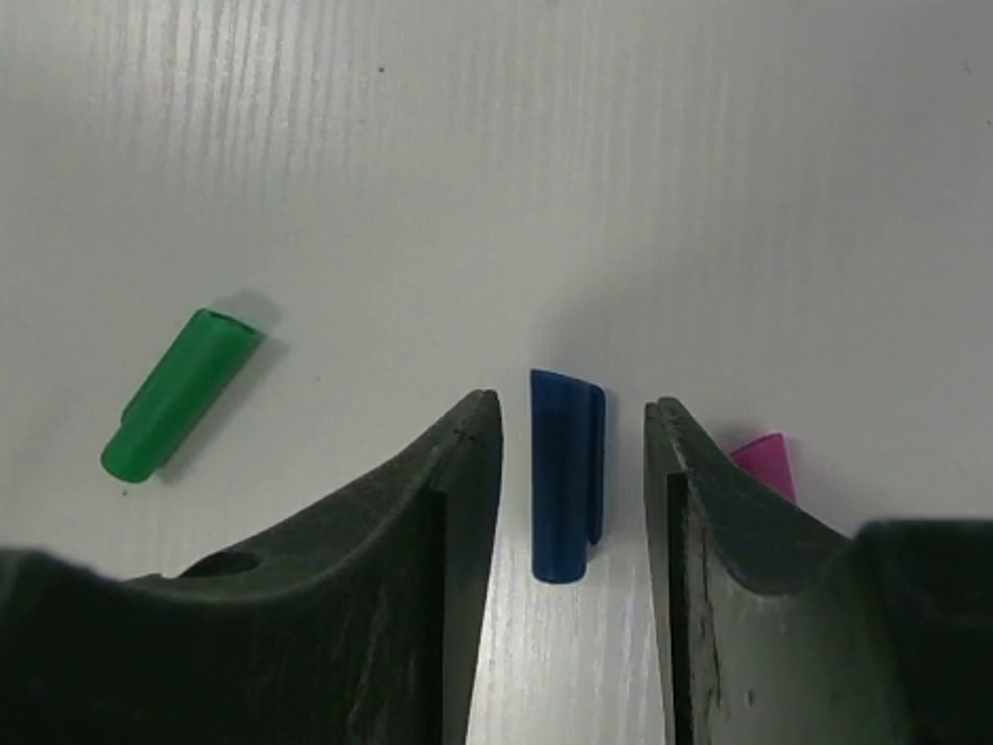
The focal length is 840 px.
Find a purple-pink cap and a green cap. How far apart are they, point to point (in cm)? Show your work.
Purple-pink cap: at (765, 458), depth ≈ 15.8 cm
Green cap: at (214, 346), depth ≈ 16.9 cm
Offset in the image plane ≈ 11.2 cm
Depth offset = 16.9 − 15.8 = 1.1 cm
Straight-line distance = √(offset in the image plane² + depth offset²) = √(11.2² + 1.1²) = 11.3 cm
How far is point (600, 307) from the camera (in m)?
0.169
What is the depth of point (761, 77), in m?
0.164
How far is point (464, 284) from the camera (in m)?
0.172
